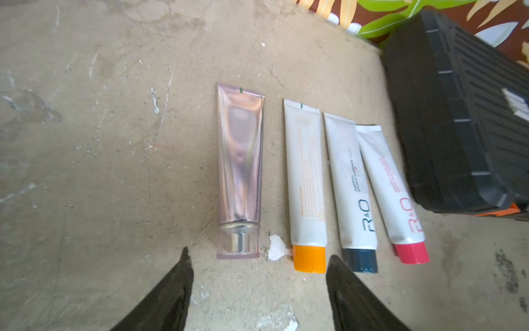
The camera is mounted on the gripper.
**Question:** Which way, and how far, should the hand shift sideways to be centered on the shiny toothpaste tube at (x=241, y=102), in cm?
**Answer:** It's 2 cm left.

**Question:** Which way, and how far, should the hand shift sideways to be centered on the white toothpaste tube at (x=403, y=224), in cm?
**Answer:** It's 15 cm right.

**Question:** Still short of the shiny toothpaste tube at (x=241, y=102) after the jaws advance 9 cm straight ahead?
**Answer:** Yes.

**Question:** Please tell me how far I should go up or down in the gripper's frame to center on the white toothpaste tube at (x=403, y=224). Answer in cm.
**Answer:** Shift 6 cm down.

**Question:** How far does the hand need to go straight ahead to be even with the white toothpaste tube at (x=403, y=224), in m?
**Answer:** Roughly 0.09 m ahead of the tips.

